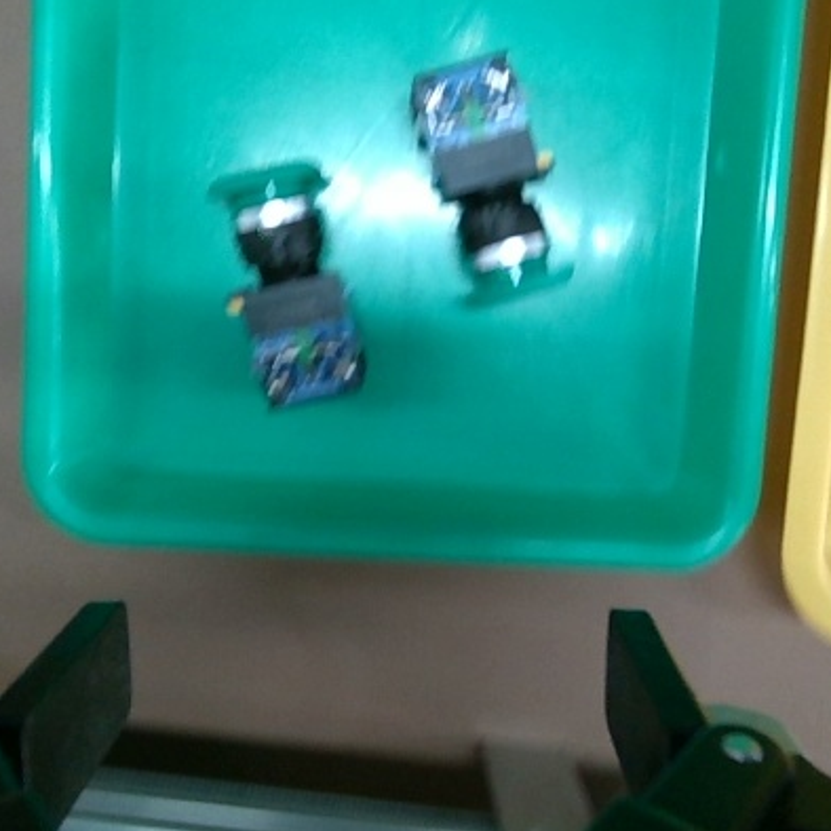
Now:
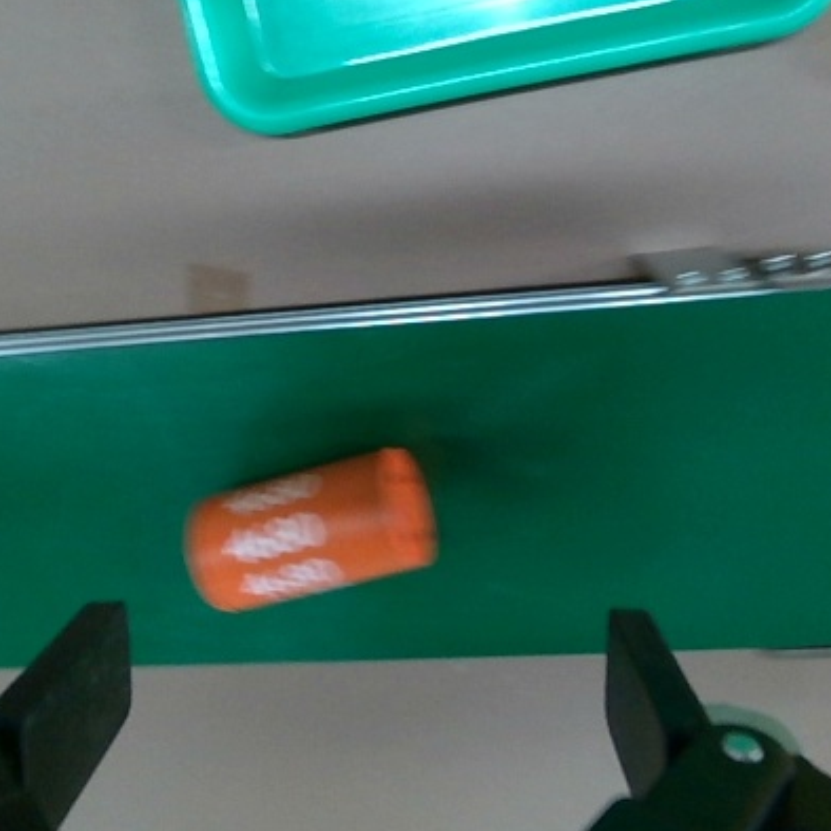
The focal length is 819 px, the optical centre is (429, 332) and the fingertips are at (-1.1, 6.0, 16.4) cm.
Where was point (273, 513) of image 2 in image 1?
out of view
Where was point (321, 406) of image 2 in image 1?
out of view
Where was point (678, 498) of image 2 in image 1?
out of view
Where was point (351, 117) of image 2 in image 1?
[189, 545]
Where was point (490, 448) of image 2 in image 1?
out of view
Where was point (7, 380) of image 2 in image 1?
out of view
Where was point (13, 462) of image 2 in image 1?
out of view
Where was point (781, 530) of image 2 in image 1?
out of view
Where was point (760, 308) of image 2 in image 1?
out of view
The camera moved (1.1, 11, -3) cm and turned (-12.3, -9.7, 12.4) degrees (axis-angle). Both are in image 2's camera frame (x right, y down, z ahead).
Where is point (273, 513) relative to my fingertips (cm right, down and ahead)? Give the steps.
Match in image 1: out of view, so can't triangulate
Estimated depth ≈ 30.8 cm
Right of the camera = (x - centre x) × depth / focal length = (273 - 429) × 30.8 / 819 = -5.9 cm
Down from the camera = (y - centre y) × depth / focal length = (513 - 332) × 30.8 / 819 = 6.8 cm
Offset = (right, down, depth) - fingertips = (-5.9, 6.8, 30.8) - (-1.1, 6.0, 16.4) = (-4.8, 0.8, 14.4) cm
Between the fingers? no
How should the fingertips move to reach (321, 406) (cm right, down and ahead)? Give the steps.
Match in image 1: out of view, so can't triangulate
Estimated depth ≈ 31.5 cm
Right of the camera = (x - centre x) × depth / focal length = (321 - 429) × 31.5 / 819 = -4.2 cm
Down from the camera = (y - centre y) × depth / focal length = (406 - 332) × 31.5 / 819 = 2.8 cm
Offset = (right, down, depth) - fingertips = (-4.2, 2.8, 31.5) - (-1.1, 6.0, 16.4) = (-3.1, -3.2, 15.1) cm
Between the fingers? no
